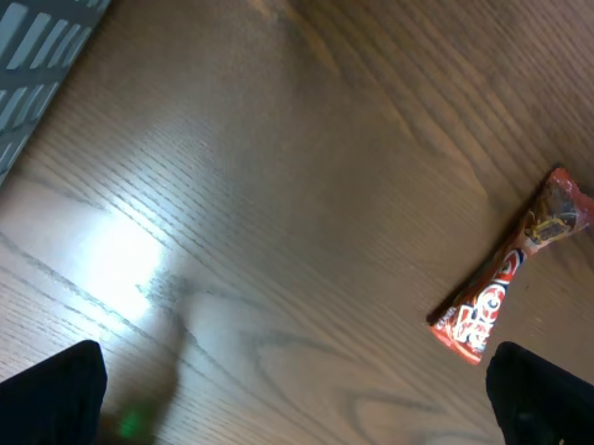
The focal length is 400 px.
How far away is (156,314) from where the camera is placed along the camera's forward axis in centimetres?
32.9

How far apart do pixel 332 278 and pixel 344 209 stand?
0.061 meters

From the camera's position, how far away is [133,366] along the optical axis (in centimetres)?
34.1

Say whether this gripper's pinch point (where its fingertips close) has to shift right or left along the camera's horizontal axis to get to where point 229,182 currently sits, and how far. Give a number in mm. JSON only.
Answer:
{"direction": "left", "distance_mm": 50}

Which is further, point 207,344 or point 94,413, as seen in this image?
point 207,344

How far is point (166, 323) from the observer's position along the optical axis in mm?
332

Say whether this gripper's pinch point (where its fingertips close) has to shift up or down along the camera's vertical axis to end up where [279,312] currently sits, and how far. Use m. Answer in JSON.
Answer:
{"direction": "down", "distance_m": 0.043}

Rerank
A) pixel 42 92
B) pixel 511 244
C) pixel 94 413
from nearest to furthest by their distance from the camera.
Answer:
pixel 94 413 → pixel 42 92 → pixel 511 244

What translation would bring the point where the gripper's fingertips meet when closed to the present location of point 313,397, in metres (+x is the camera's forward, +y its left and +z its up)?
(0.281, -0.017, -0.130)

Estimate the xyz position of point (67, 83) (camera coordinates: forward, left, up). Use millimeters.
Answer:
(269, 155, 94)

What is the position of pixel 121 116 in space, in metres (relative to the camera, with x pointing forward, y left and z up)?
(0.280, 0.123, 0.074)

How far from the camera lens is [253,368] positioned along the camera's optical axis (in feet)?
1.172

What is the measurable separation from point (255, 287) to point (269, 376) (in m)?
0.091

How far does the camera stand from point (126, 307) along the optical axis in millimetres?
323

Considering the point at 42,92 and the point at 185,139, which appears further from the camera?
the point at 185,139

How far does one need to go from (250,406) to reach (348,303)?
0.440ft

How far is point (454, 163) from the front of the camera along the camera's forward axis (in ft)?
1.066

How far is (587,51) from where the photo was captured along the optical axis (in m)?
0.312

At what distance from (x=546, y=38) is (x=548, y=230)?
0.492 feet

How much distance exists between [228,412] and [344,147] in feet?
0.853

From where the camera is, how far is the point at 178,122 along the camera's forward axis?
0.286 m

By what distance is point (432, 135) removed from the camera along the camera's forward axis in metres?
0.315

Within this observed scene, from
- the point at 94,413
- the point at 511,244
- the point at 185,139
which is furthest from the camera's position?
the point at 511,244

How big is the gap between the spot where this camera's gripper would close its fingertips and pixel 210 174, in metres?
0.226

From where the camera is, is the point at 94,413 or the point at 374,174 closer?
the point at 94,413

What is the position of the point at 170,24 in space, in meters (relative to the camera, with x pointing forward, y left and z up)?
(0.267, 0.085, 0.133)
